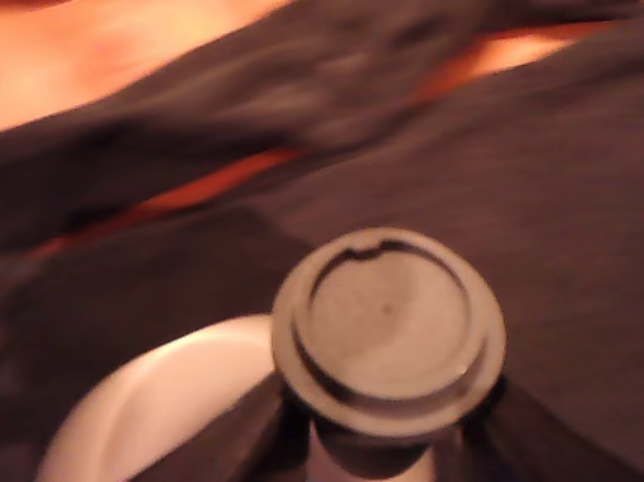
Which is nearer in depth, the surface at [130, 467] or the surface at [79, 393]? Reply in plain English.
The surface at [130, 467] is closest.
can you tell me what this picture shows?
a blurry close-up of a round grey lid-like object between dark gripper fingers, with a pale curved shape beside it and rumpled dark cloth behind, where bright orange patches show through.
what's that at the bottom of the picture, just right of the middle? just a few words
round grey lid-like object
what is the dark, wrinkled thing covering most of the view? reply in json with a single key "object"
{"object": "dark cloth"}
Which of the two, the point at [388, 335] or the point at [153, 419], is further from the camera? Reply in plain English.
The point at [153, 419] is farther.
